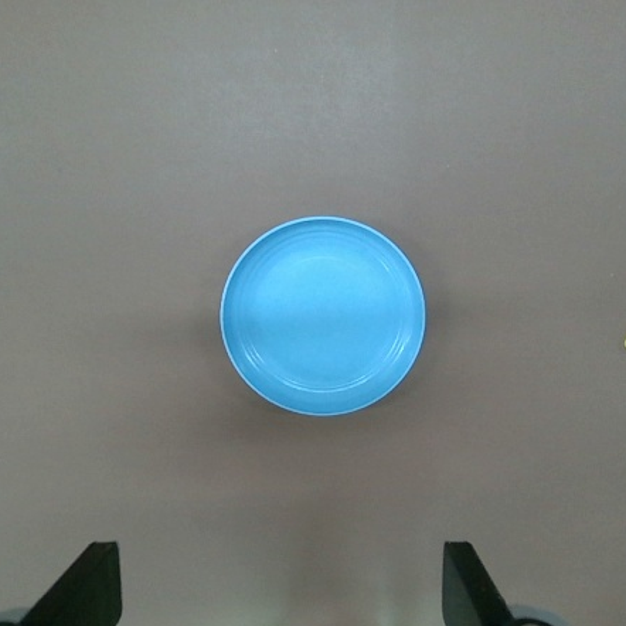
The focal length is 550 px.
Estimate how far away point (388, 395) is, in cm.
57.5
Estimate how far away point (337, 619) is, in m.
0.654
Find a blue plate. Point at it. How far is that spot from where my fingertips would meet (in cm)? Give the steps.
Where the fingertips would meet: at (283, 553), depth ≈ 16.4 cm
Blue plate: at (325, 316), depth ≈ 54.7 cm
Ahead = object depth - fingertip depth = 54.7 - 16.4 = 38.3 cm
Right of the fingertips ≈ 1.8 cm
Down from the fingertips ≈ -9.2 cm
Straight-line distance = sqrt(ahead^2 + right^2 + down^2) = sqrt(38.3^2 + 1.8^2 + (-9.2)^2) = 39.4 cm
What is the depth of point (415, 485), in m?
0.604
